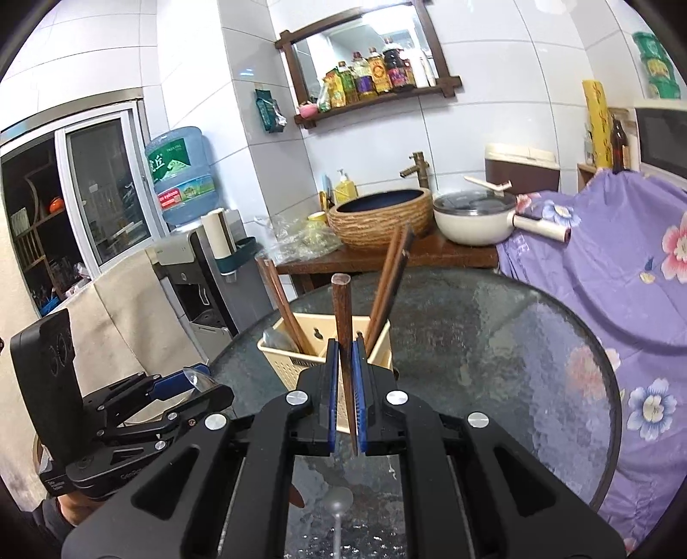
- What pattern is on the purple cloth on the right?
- Large flowers
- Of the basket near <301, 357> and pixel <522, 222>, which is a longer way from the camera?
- pixel <522, 222>
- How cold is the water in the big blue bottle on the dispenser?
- The photo can't show the water's temperature, so I can't tell.
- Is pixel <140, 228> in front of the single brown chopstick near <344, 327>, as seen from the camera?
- no
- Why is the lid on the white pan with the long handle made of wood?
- The lid isn't wooden; it's see-through, like glass.
